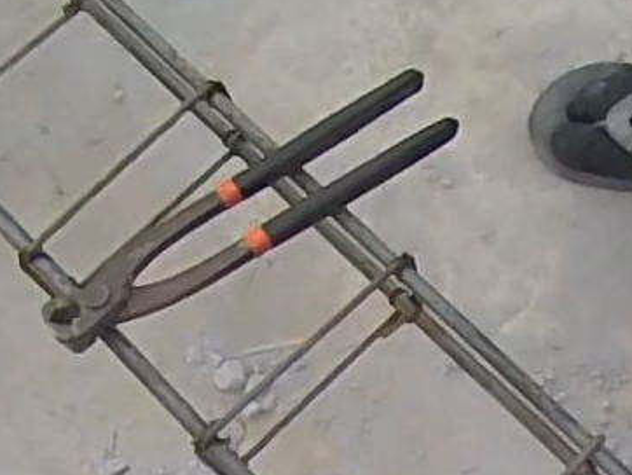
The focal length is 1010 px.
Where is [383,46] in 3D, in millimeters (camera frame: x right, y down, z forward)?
(56, -153, 831)

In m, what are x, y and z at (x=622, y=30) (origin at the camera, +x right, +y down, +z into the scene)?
(0.250, -0.170, 0.814)

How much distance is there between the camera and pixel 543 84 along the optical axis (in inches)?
32.19

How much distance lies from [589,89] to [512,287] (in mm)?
164

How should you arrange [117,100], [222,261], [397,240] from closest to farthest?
1. [222,261]
2. [397,240]
3. [117,100]

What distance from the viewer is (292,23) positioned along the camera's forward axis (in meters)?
0.873

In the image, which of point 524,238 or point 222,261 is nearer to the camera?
point 222,261

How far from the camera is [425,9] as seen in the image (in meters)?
0.834

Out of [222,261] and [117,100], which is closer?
[222,261]

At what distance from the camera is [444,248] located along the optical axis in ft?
2.468

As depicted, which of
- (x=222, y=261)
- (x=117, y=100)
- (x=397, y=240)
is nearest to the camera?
(x=222, y=261)

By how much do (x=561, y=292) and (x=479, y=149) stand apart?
13.4cm

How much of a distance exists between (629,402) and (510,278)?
0.420 feet

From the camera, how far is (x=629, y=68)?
0.768m

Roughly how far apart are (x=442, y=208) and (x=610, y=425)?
0.680ft

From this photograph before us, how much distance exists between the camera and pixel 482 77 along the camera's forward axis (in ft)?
2.665

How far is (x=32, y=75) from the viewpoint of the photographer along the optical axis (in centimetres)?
85.0

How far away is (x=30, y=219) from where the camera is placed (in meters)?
0.831

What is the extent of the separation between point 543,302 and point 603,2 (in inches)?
10.64

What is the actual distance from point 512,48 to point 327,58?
0.150 metres

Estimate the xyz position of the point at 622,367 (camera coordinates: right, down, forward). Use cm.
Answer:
(21.9, 9.2, 69.6)

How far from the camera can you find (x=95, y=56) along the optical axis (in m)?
0.831
